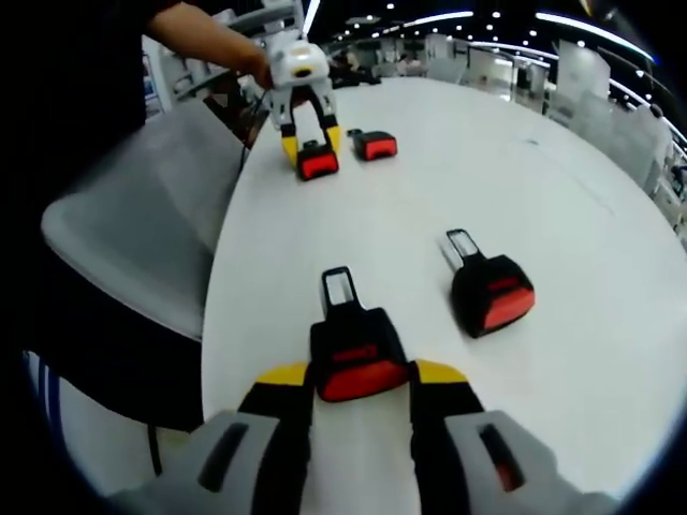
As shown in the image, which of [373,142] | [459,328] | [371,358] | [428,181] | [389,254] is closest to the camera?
[371,358]

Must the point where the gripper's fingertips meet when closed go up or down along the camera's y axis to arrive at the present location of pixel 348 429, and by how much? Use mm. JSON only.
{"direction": "down", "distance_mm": 32}

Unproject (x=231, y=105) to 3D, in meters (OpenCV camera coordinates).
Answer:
(-1.087, -1.426, 1.466)

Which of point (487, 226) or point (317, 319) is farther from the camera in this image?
point (487, 226)

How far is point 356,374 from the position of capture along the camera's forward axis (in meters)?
0.099

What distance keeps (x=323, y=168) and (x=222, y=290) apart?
0.614 ft

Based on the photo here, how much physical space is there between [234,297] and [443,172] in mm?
272

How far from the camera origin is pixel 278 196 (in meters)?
0.262

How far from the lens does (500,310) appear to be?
0.108 m

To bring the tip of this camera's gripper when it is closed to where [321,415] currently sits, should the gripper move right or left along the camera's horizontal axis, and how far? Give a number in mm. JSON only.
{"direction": "left", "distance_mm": 21}

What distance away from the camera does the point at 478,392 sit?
0.102 m

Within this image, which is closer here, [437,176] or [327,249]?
[327,249]

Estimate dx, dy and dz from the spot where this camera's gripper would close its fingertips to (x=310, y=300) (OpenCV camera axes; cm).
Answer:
(-3.3, -3.4, 3.5)

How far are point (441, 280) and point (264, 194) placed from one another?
0.236 meters

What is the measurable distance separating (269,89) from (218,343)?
0.328m

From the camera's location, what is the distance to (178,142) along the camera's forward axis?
23.6 cm

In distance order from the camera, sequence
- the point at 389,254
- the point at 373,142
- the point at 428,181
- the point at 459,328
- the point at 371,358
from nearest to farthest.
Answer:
1. the point at 371,358
2. the point at 459,328
3. the point at 389,254
4. the point at 428,181
5. the point at 373,142

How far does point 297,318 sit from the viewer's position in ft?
0.500

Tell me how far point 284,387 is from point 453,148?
1.232 feet

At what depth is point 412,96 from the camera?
65.2 centimetres

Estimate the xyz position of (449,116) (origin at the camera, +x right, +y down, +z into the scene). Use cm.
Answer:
(24.4, -36.4, 43.7)

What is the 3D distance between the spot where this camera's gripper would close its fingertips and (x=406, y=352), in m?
0.031

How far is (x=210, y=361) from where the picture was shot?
13.5 cm

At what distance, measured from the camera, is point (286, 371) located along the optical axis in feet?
0.302

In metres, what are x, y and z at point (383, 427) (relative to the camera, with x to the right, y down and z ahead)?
(0.018, 0.091, 0.100)

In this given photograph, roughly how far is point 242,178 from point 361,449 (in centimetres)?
38.4

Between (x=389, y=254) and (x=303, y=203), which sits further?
(x=303, y=203)
